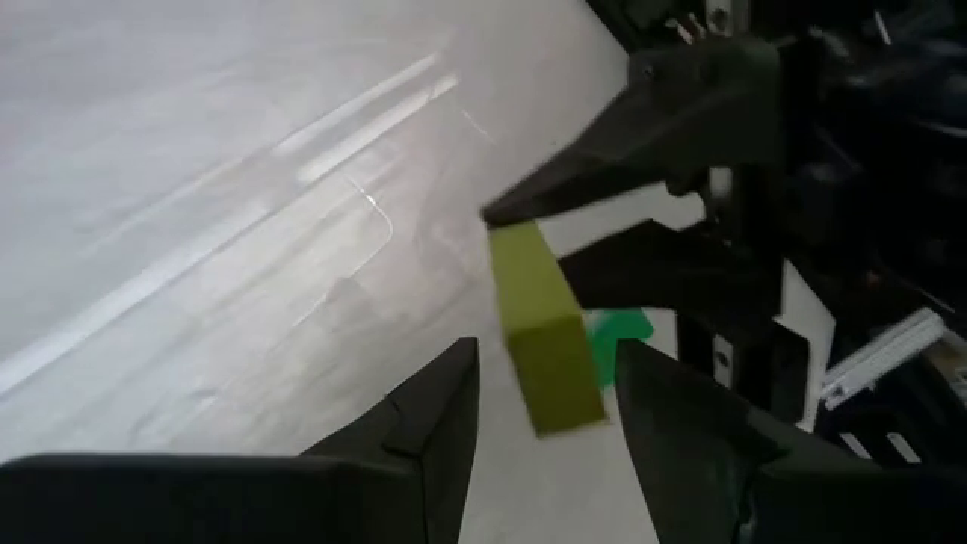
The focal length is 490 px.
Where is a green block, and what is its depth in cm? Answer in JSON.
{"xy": [546, 339], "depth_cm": 9.5}
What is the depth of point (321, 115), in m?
0.274
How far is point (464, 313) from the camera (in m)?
0.280
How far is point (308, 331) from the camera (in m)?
0.232
